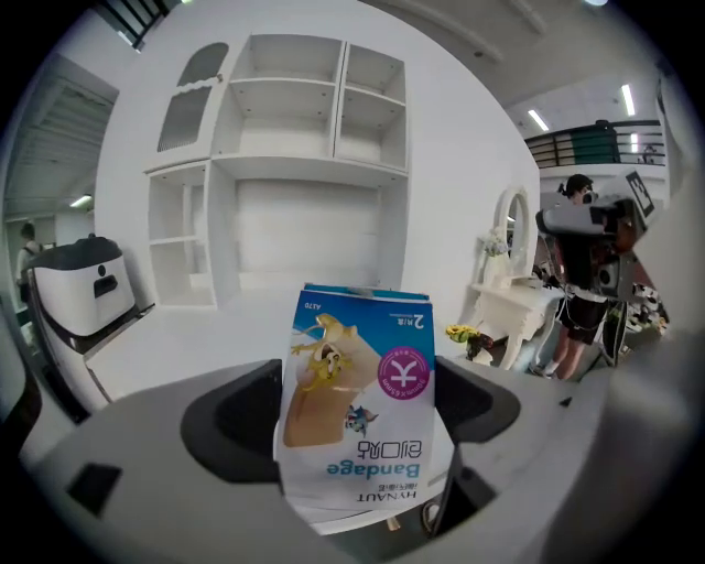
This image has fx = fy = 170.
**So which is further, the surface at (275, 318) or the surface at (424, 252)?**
surface at (424, 252)

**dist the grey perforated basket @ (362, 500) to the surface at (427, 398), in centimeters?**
not in the image

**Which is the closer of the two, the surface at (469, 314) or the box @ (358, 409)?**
box @ (358, 409)

